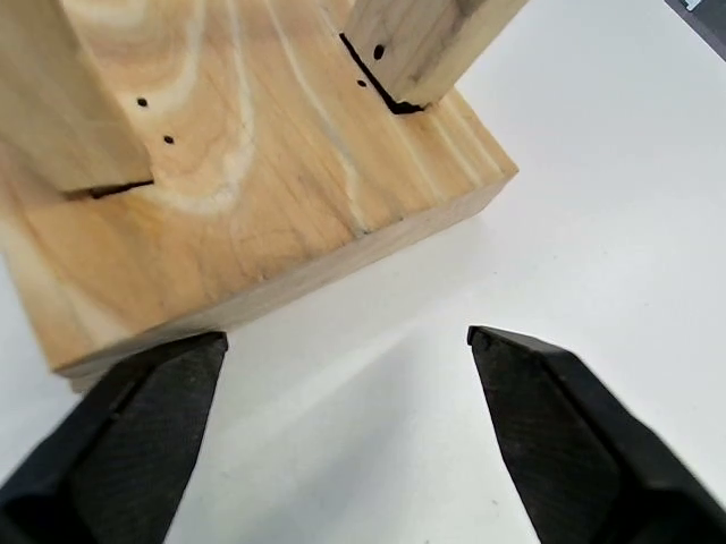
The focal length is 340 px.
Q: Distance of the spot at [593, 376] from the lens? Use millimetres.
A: Maybe 64 mm.
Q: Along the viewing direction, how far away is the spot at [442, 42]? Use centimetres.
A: The camera is 10.8 cm from the spot at [442, 42].
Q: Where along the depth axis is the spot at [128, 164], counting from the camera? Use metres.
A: Around 0.084 m.
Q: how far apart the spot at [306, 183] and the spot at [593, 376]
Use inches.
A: About 3.4 in.
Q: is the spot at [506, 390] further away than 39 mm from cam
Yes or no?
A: Yes
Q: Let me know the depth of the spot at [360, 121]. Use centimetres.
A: 12.3 cm.
